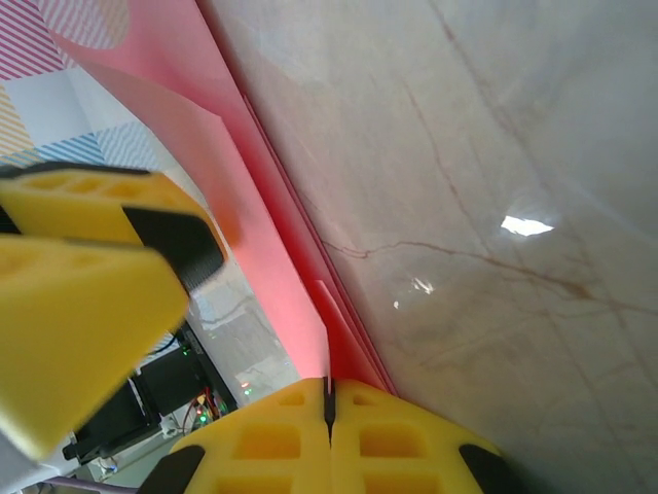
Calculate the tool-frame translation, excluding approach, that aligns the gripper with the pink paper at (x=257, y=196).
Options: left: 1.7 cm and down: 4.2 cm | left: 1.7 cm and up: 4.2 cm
left: 1.7 cm and up: 4.2 cm
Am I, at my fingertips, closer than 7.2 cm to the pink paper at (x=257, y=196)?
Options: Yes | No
Yes
